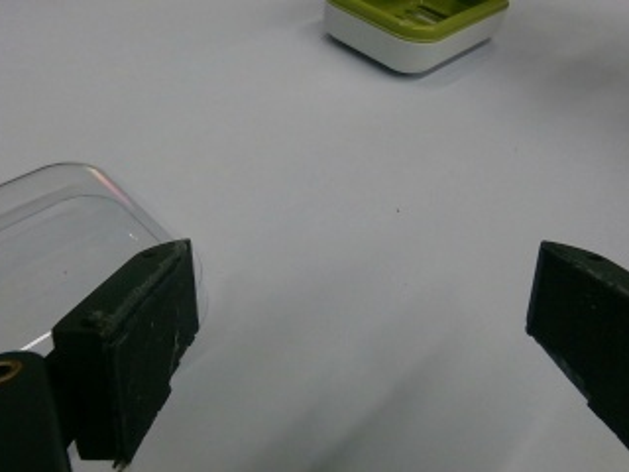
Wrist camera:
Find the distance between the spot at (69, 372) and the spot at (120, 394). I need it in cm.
Approximately 0.8 cm.

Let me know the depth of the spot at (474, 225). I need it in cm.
Looks like 21.1 cm.

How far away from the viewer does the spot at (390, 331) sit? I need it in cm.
17.0 cm, roughly.

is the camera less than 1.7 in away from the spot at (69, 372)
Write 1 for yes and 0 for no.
0

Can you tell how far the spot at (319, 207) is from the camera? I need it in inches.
Close to 8.3 in.

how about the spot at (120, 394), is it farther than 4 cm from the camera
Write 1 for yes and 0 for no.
1

